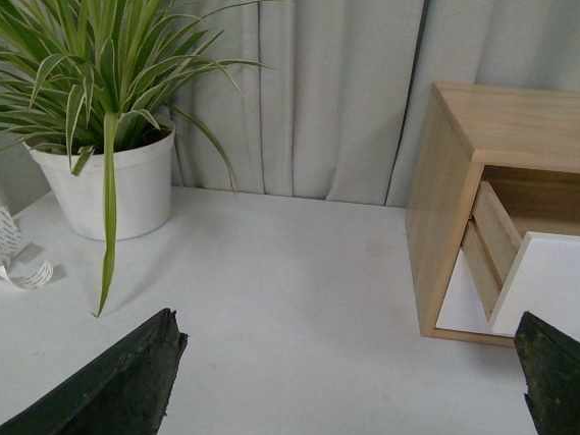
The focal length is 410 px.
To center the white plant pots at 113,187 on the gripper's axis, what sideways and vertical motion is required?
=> 203 mm left, 83 mm down
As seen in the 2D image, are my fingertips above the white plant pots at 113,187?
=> No
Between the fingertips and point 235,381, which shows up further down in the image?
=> Point 235,381
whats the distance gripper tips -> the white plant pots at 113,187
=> About 375 mm
